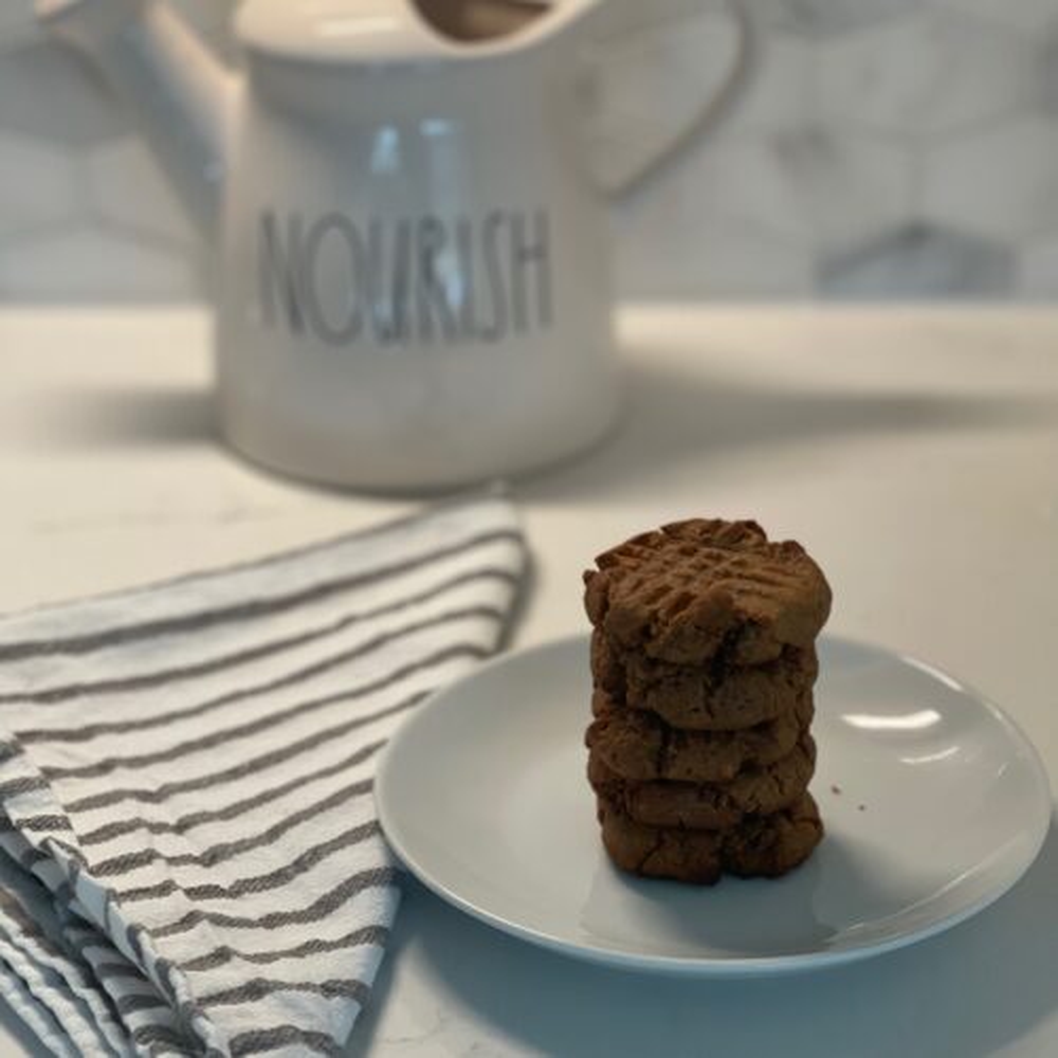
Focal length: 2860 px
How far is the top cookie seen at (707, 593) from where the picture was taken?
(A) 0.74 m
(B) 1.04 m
(A) 0.74 m
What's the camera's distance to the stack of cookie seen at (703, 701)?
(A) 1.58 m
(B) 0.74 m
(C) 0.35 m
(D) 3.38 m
(B) 0.74 m
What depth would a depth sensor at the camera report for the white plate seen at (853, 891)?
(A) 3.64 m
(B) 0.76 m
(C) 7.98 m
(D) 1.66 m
(B) 0.76 m
